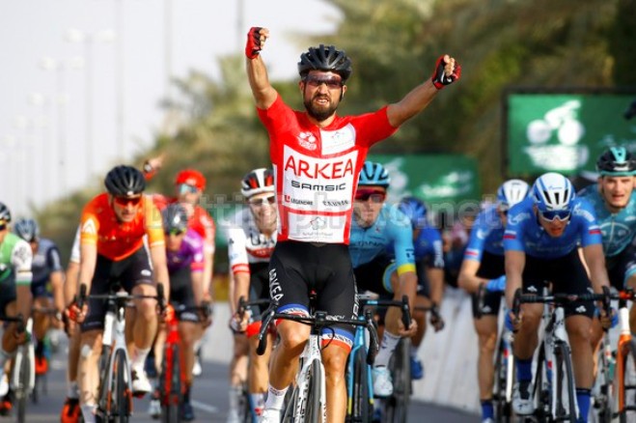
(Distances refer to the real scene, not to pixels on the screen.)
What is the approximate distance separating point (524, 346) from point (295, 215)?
3.04 m

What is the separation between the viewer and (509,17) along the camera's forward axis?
25875 mm

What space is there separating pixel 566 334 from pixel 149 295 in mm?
3291

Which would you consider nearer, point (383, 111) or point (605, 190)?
point (383, 111)

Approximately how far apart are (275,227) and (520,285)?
88.6 inches

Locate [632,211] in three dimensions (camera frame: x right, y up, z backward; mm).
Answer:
(2435, -4, -11500)

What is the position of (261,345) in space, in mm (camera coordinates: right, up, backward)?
(-316, -742, -8250)

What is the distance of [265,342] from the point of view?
326 inches

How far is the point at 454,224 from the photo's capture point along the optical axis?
77.0ft

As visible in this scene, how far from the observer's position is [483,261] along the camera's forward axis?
1362 centimetres

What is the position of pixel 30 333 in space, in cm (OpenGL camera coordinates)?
(-274, -116, -1414)

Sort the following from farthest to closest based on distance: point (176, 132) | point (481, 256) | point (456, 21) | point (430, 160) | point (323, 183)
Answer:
point (176, 132), point (430, 160), point (456, 21), point (481, 256), point (323, 183)

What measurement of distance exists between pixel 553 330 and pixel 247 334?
8.21ft

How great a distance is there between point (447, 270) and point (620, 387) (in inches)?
285

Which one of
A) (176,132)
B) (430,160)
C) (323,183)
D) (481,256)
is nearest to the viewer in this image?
(323,183)

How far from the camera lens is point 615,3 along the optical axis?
958 inches

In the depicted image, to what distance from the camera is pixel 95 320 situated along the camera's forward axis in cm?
1170

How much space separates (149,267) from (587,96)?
13.6m

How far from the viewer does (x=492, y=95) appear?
30.8 meters

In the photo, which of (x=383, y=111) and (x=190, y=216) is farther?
(x=190, y=216)

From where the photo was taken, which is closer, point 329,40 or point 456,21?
point 456,21

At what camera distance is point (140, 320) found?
1171cm

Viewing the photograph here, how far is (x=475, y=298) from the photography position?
13.4 m
